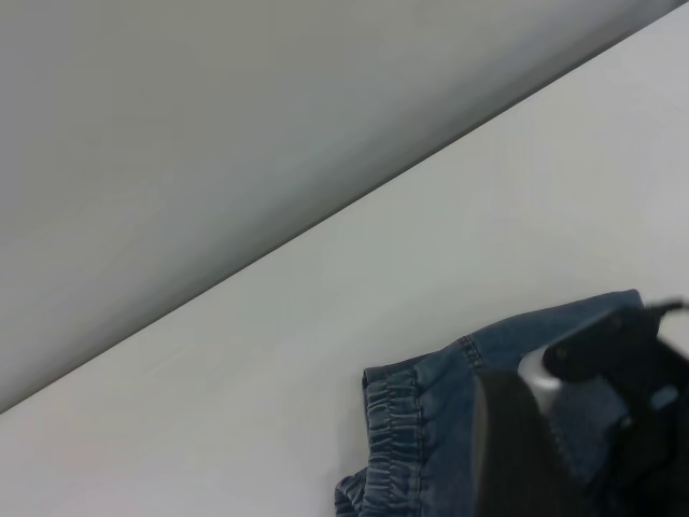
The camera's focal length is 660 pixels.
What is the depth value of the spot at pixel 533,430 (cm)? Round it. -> 10 centimeters.
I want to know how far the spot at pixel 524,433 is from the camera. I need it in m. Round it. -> 0.10 meters.
